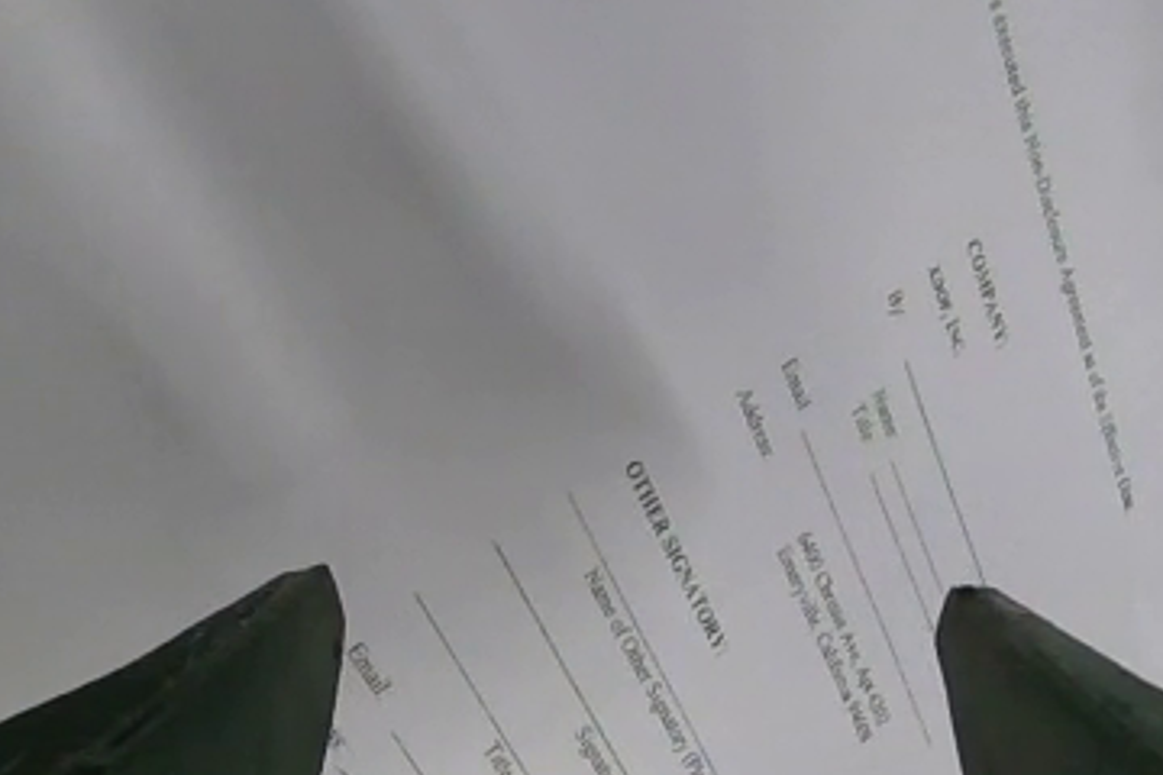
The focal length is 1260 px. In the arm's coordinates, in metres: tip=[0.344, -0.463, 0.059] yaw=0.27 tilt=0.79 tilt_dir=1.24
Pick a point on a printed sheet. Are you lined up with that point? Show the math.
Printed sheet: pixel (596, 243)
Going straight down, the gripper lands at: (513, 523)
Error right in the picture ≈ 0.012 m
Error up in the picture ≈ 0.040 m
Picture right, in the arm's axes = (cos(yaw), sin(yaw)) = (cos(0.27), sin(0.27)) = (0.964, 0.267)
Picture up, in the arm's axes = (-sin(yaw), cos(yaw)) = (-0.267, 0.964)
Move = error right × picture right + error up × picture up = 0.012 × (0.964, 0.267) + 0.040 × (-0.267, 0.964) = (0.001, 0.042) m
Target = tip + move = (0.344, -0.463) + (0.001, 0.042) = (0.345, -0.421) m
Length of the move = √(0.001² + 0.042²) = 0.042 m
Lined up (within 0.02 m)? 0.042 ≥ 0.02, so no
